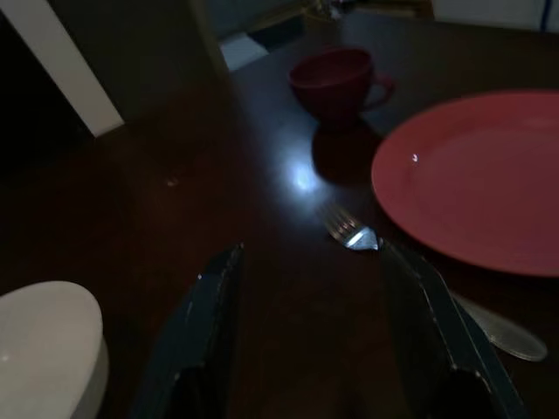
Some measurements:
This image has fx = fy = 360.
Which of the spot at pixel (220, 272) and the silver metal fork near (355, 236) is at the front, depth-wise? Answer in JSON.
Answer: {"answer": "spot at pixel (220, 272)"}
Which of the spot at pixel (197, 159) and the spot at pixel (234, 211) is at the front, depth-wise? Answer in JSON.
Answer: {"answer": "spot at pixel (234, 211)"}
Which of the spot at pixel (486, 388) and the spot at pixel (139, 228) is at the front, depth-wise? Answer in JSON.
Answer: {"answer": "spot at pixel (486, 388)"}
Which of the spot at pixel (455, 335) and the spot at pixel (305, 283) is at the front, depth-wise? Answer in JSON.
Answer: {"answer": "spot at pixel (455, 335)"}
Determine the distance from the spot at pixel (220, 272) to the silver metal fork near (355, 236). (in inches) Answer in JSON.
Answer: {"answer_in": 8.6}
